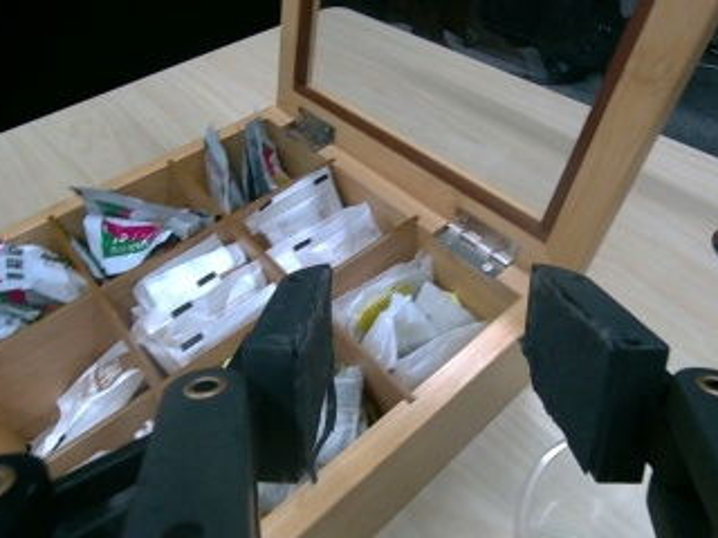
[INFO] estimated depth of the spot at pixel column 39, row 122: 0.491 metres
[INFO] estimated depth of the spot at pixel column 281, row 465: 0.076 metres
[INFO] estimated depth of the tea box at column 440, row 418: 0.185 metres
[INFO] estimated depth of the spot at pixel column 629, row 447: 0.070 metres
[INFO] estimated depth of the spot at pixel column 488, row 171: 0.227 metres
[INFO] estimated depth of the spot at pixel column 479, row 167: 0.230 metres
